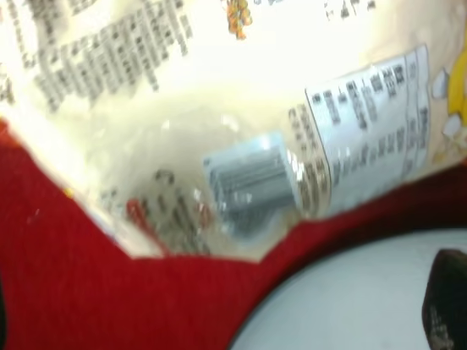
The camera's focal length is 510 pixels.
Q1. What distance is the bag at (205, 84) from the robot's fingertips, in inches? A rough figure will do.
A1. 3 inches

